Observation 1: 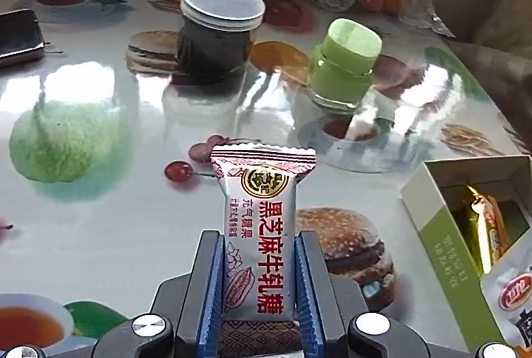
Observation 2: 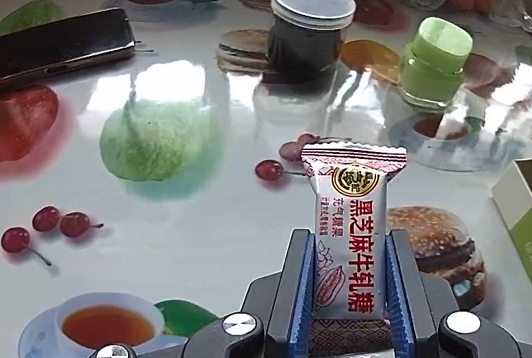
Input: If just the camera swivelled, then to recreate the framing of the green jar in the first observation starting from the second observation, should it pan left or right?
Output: Right.
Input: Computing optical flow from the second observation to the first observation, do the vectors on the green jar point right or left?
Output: Left.
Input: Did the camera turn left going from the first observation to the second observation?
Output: Yes.
